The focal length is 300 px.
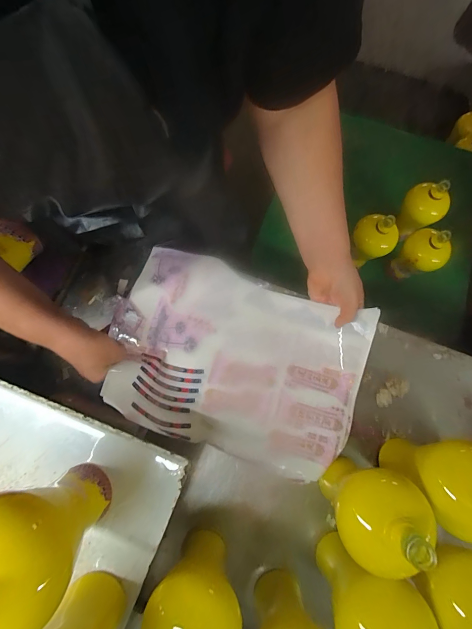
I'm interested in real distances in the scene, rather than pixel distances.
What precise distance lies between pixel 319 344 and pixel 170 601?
15.36 inches

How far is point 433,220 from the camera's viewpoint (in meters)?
0.799

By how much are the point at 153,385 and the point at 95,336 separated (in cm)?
12.9

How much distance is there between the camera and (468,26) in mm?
1501

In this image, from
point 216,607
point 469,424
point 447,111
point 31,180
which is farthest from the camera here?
point 447,111

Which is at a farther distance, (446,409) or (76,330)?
(446,409)

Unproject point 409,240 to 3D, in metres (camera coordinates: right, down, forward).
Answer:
(0.445, -0.190, 0.780)

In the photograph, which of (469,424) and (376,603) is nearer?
(376,603)

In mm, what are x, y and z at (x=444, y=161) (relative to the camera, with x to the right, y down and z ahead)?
(722, -528, 1055)

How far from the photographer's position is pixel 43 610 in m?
0.211

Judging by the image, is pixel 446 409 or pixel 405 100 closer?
pixel 446 409

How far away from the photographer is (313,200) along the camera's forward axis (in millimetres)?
386

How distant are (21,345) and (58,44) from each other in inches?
17.47

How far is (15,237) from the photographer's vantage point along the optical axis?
44.0 cm

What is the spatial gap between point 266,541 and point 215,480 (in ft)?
0.394

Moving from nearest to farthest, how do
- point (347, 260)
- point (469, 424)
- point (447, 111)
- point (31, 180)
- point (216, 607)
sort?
point (31, 180)
point (216, 607)
point (347, 260)
point (469, 424)
point (447, 111)

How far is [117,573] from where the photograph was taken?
13.57 inches

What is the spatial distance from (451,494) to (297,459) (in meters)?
0.199

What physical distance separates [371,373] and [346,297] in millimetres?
158

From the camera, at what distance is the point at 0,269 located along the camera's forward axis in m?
0.339

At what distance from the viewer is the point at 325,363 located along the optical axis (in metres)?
0.511

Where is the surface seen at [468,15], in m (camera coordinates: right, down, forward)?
(1.133, -1.459, 1.499)

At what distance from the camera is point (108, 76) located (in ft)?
0.631
